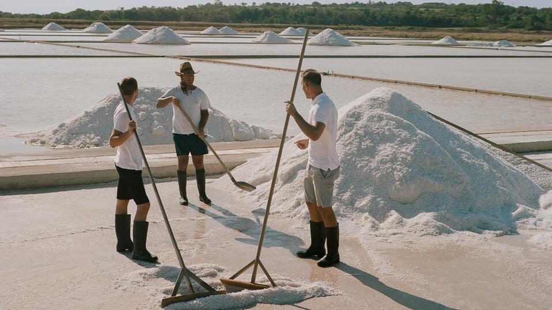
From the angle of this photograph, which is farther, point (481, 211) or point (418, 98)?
point (418, 98)

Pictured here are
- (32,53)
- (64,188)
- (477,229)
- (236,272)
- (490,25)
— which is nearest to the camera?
(236,272)

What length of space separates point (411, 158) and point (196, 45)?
2828 cm

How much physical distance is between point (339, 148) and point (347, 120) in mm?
296

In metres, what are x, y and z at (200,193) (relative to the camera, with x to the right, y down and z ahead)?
(-0.60, 0.30, 5.20)

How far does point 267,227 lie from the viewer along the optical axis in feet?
15.0

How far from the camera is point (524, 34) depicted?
174 feet

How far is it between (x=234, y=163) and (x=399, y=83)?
33.0ft

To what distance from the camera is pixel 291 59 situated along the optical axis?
24.2m

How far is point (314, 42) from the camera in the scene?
3500cm

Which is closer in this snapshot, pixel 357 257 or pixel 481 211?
pixel 357 257

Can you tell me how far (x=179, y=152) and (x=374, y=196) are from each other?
60.9 inches

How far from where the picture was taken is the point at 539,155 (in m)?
7.33

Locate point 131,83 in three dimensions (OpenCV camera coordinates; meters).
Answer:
(-0.84, -0.42, 3.82)

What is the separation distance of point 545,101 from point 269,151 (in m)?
8.55

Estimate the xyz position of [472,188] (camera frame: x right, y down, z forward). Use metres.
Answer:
(1.44, 0.25, 4.81)

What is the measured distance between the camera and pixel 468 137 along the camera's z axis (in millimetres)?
5832

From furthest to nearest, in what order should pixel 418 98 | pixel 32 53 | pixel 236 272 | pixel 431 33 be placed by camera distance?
pixel 431 33 > pixel 32 53 > pixel 418 98 > pixel 236 272

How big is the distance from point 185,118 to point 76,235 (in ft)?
4.01

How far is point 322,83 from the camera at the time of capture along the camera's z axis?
15.3 metres

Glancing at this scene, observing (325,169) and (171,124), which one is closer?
(325,169)

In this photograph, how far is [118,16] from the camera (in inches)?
2975

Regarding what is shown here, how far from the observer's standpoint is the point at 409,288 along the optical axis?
350 centimetres
